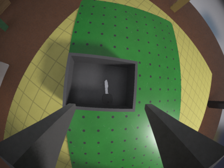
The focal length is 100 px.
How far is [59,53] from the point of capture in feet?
0.647

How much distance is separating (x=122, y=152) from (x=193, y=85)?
34.4 centimetres

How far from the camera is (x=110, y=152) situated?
20.7 cm

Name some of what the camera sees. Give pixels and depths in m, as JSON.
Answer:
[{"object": "tray", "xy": [93, 78], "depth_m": 0.207}]

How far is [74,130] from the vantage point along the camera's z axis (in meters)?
0.193

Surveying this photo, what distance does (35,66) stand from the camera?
182 mm

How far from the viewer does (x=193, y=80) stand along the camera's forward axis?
0.294 m

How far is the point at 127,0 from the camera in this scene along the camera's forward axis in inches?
9.88

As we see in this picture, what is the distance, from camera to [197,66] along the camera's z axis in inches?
12.24

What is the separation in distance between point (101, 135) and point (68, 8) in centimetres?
156.8

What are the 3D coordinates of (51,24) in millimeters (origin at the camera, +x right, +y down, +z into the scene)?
(-796, -778, 978)

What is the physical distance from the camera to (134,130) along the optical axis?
8.84 inches

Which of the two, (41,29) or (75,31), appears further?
(41,29)

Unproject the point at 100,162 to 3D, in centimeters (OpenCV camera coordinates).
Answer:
(-2.9, 20.3, 19.9)

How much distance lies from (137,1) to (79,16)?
0.709 feet

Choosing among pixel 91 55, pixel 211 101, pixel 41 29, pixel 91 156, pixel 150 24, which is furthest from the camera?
pixel 211 101

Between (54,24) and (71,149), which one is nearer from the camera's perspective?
(71,149)

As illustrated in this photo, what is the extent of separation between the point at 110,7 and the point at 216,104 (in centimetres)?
270.8
